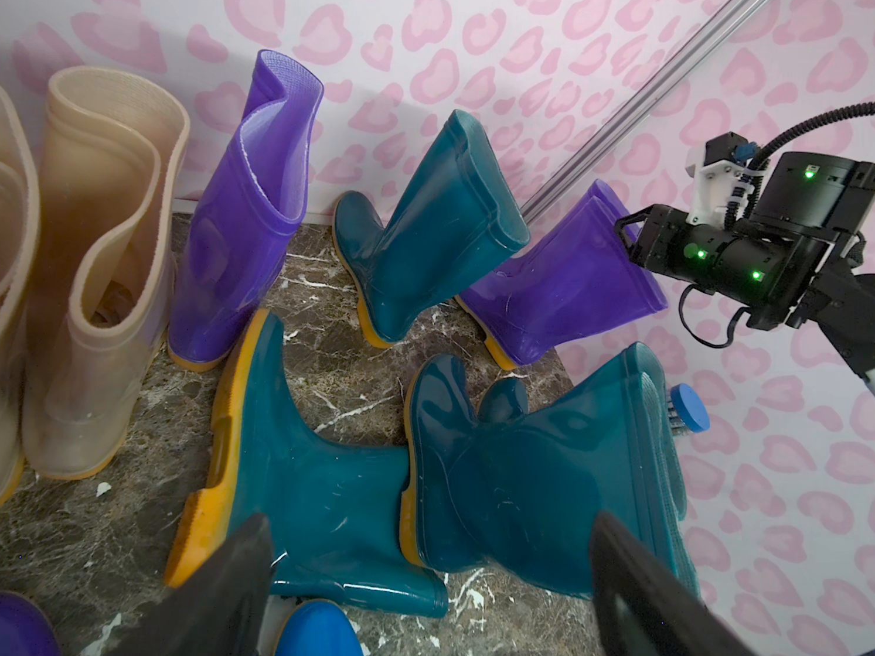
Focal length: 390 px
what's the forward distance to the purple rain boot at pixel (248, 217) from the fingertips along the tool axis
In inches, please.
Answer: Approx. 6.6 inches.
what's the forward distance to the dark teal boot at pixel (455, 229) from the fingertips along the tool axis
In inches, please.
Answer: Approx. 13.3 inches.
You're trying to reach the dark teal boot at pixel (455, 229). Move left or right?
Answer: Right.
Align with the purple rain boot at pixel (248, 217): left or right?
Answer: Left.
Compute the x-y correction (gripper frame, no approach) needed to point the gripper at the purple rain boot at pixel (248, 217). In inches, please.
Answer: Left: 4.2 inches, then up: 1.1 inches.
